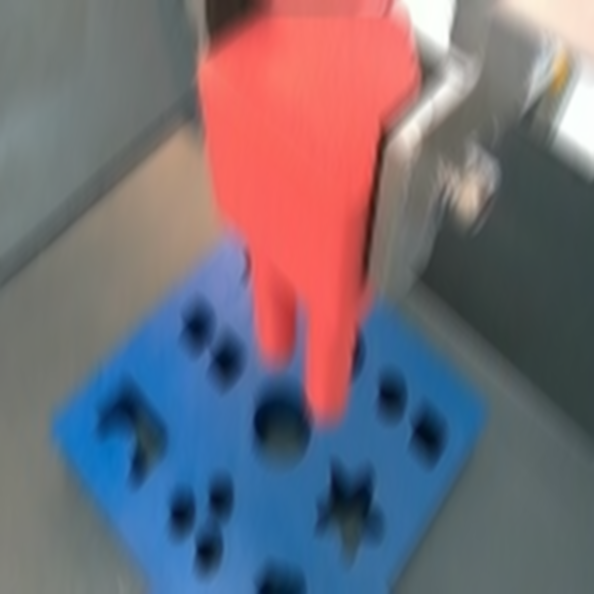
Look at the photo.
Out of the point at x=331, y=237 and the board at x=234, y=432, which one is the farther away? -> The board at x=234, y=432 is further.
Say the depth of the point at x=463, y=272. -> Somewhere near 17.9 inches.
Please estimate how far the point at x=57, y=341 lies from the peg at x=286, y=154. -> Around 16.0 inches, point to point.
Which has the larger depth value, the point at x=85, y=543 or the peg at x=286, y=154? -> Probably the point at x=85, y=543.
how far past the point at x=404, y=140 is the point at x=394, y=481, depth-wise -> 10.7 inches more distance.
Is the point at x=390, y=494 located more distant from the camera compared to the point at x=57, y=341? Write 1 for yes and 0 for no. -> 0
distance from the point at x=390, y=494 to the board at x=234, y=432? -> I get 4.5 inches.
